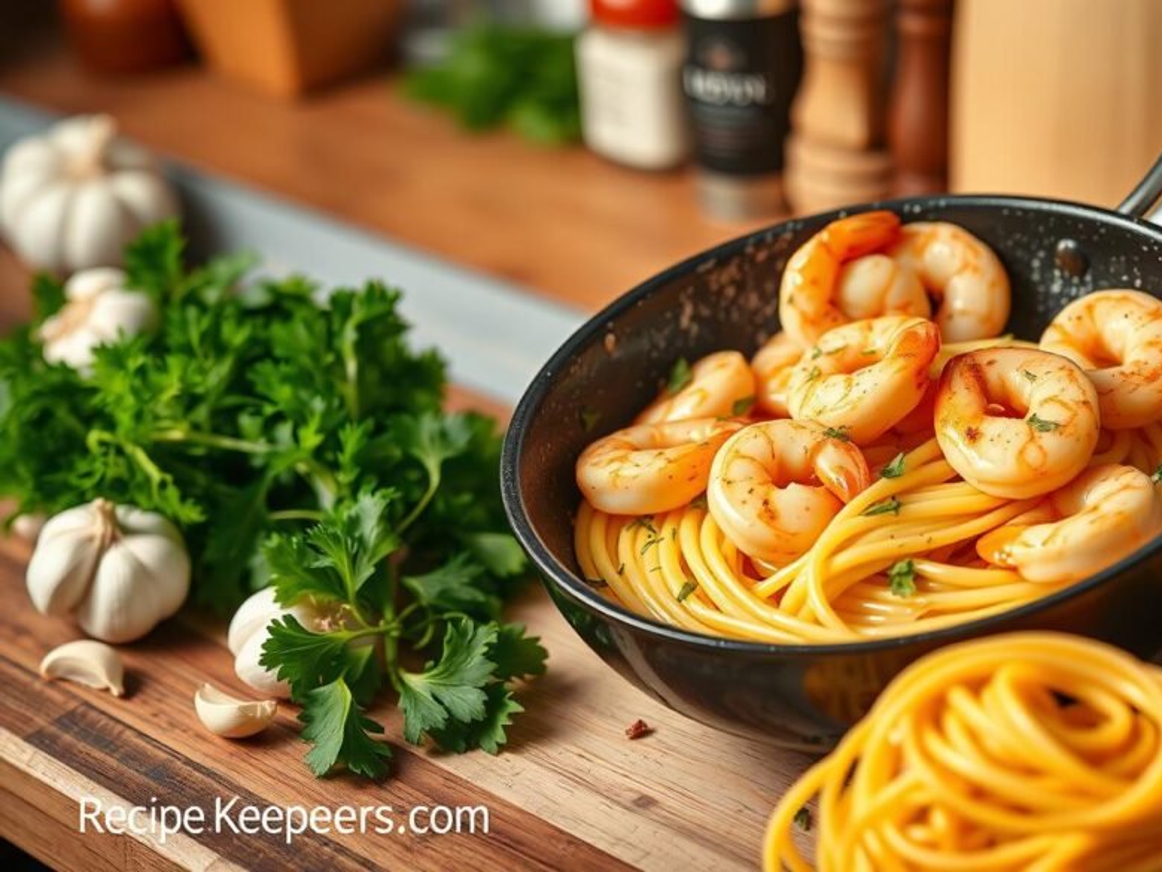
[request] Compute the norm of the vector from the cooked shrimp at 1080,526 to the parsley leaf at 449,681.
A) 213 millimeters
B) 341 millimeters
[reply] A
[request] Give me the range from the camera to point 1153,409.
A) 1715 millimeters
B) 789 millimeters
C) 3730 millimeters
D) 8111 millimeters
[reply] B
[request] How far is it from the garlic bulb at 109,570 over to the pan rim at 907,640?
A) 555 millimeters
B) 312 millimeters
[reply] B
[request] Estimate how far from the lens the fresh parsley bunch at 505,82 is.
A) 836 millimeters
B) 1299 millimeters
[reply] B
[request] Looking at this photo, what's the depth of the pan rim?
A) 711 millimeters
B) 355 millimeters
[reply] A
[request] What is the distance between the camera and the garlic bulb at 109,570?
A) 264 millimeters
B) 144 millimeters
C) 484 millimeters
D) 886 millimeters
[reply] D
